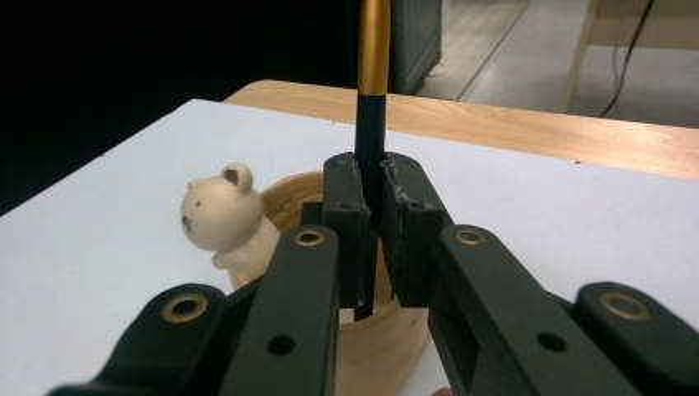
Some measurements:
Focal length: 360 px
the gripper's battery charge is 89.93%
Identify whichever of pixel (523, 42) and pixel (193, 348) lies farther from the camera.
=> pixel (523, 42)
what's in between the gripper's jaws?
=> a gold and black stick
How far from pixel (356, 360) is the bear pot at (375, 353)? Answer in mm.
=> 6
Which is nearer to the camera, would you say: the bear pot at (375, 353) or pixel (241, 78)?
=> bear pot at (375, 353)
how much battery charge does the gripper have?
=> the gripper's battery is at 89.93%.
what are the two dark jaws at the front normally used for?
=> they're used for gripping and holding things.
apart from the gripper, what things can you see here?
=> a bear figure, a round pot, a gold and black stick, a white-topped table
